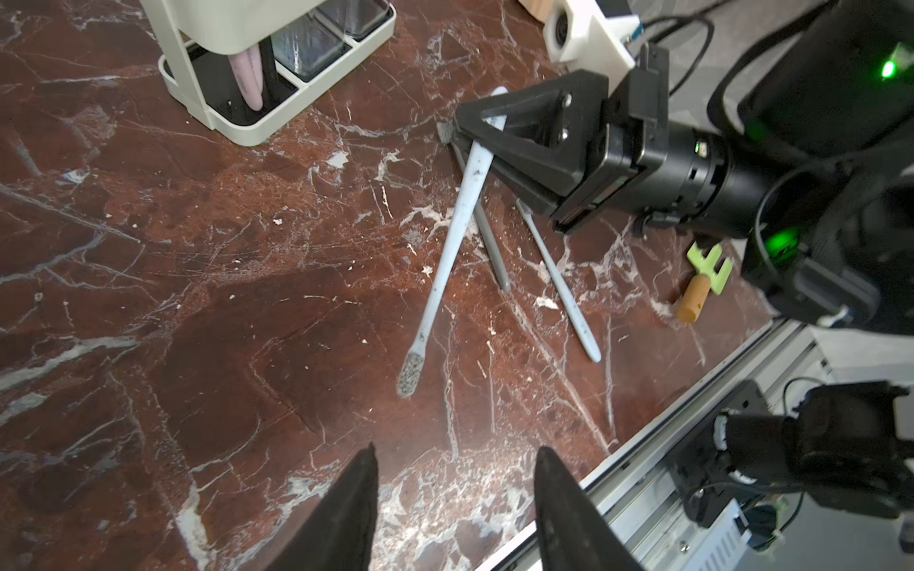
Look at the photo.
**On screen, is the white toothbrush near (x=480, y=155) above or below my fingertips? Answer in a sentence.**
The white toothbrush near (x=480, y=155) appears above the fingertips in the shot.

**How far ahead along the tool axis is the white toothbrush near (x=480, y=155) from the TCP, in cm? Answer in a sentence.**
The fingertips would draw level with the white toothbrush near (x=480, y=155) after a forward move of 14.1 centimetres.

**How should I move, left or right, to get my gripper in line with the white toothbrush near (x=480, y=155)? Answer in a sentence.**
To bring the tool in line with the white toothbrush near (x=480, y=155), nudge it right.

